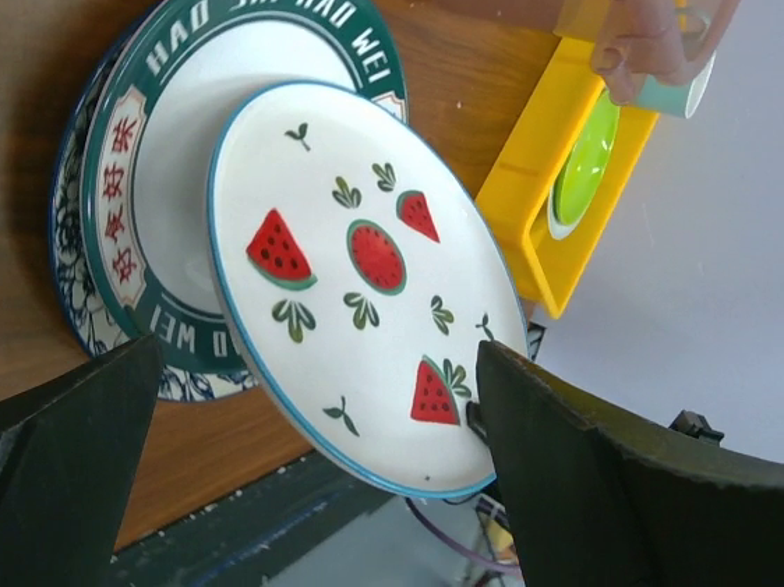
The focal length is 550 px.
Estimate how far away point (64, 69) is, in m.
0.200
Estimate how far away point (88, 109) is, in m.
0.189
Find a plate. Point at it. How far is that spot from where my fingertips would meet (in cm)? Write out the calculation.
Where the fingertips would meet: pixel (316, 346), depth ≈ 14.8 cm
Plate: pixel (363, 280), depth ≈ 25.2 cm
Ahead = object depth - fingertip depth = 25.2 - 14.8 = 10.4 cm
Right of the fingertips ≈ 1.6 cm
Down from the fingertips ≈ -1.3 cm
Total distance = √(ahead² + right² + down²) = √(10.4² + 1.6² + (-1.3)²) = 10.6 cm
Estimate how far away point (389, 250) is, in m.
0.276
